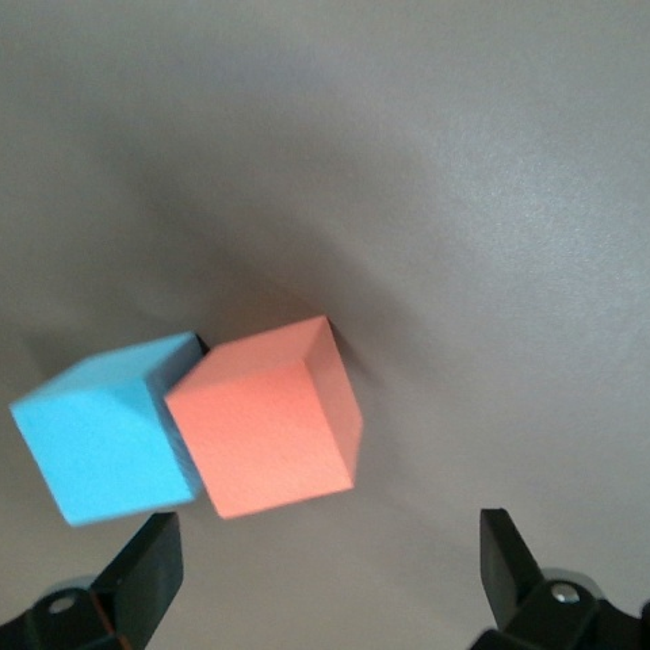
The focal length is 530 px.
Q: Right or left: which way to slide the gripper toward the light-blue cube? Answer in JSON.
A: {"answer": "left"}
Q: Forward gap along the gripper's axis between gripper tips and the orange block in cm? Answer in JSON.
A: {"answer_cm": 5}
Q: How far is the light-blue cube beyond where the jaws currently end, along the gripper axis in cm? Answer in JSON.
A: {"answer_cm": 5}
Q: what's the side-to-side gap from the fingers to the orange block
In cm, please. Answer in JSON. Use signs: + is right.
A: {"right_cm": -3}
